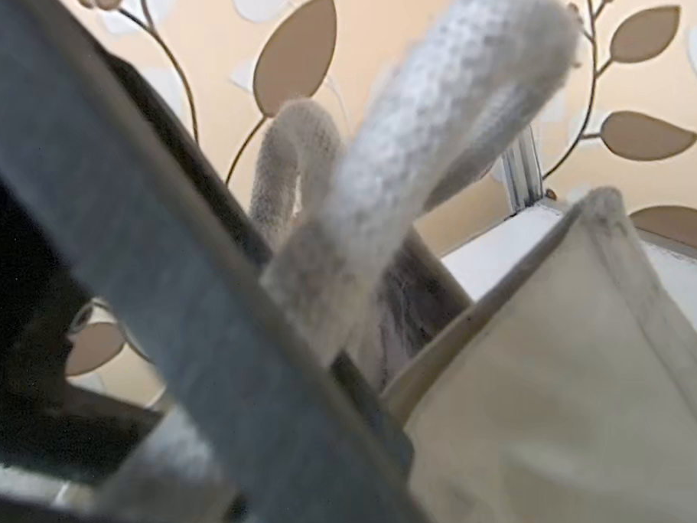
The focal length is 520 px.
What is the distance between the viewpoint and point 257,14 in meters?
0.547

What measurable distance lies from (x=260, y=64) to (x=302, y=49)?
0.054 metres

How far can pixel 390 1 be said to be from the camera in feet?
1.995

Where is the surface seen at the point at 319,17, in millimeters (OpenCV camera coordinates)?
(-35, -268, 578)

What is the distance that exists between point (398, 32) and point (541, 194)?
0.975ft

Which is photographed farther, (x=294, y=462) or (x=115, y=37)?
(x=115, y=37)

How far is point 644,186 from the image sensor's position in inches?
23.55

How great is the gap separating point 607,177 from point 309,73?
1.212 feet

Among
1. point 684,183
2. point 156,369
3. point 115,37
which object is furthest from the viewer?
point 684,183

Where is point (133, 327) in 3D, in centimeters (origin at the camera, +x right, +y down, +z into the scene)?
(-1.9, 0.5, 4.5)

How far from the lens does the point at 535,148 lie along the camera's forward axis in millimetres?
725

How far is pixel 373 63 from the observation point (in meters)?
0.625

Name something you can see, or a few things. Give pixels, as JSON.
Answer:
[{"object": "handle", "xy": [441, 105]}]

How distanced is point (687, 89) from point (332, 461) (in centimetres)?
57.6

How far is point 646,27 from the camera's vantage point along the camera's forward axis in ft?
1.651

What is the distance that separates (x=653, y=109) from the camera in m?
0.541

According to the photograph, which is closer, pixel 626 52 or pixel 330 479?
pixel 330 479

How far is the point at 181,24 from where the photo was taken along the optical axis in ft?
1.700
